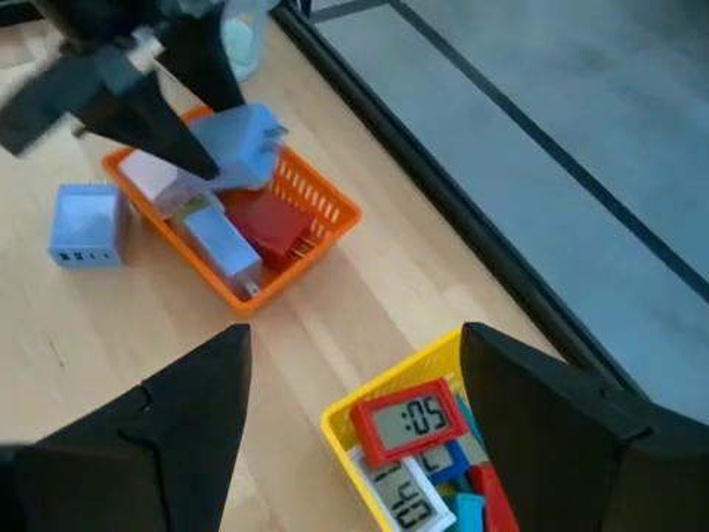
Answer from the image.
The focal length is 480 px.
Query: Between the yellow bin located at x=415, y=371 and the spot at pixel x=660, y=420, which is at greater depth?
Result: yellow bin located at x=415, y=371
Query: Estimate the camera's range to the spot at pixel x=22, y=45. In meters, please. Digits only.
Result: 0.427
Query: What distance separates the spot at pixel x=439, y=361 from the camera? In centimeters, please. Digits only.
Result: 31.7
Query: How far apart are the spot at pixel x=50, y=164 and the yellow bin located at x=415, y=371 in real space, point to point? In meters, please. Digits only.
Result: 0.329
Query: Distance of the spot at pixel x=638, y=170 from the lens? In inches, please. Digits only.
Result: 72.7
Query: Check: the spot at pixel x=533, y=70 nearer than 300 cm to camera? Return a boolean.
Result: True
